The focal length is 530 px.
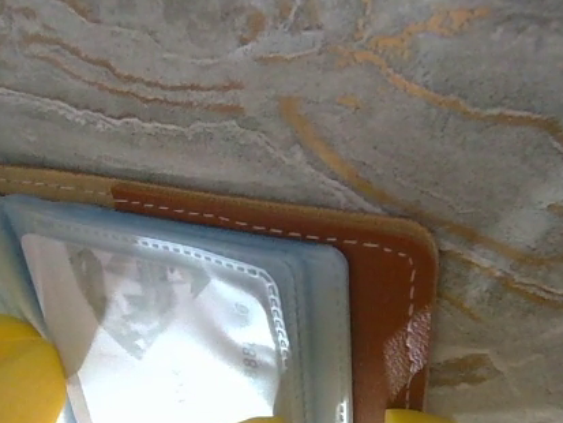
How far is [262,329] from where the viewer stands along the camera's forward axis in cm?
8.6

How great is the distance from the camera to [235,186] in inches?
3.46

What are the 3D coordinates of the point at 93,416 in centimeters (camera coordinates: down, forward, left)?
(4.6, 12.1, 4.2)

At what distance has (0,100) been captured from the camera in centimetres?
10.5

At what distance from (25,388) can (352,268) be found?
0.07m

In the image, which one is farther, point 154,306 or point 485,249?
point 154,306

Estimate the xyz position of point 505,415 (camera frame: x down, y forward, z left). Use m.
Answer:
(0.033, 0.083, -0.037)

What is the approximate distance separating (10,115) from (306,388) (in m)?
0.07

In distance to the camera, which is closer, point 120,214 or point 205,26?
point 205,26

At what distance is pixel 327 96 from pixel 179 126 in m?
0.03

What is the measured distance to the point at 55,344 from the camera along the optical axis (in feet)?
0.37

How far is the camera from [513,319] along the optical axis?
2.95 inches

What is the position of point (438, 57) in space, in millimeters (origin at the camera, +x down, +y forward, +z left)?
(-19, 65, -19)

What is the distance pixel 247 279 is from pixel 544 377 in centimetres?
4.8

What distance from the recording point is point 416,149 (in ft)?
0.23

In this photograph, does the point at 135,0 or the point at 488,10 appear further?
the point at 135,0

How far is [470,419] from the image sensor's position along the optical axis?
0.09 metres

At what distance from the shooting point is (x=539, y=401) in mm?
78

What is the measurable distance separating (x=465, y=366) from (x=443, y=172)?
0.03m

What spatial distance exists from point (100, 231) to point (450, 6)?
6.9 centimetres

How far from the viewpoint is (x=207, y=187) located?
0.298 ft
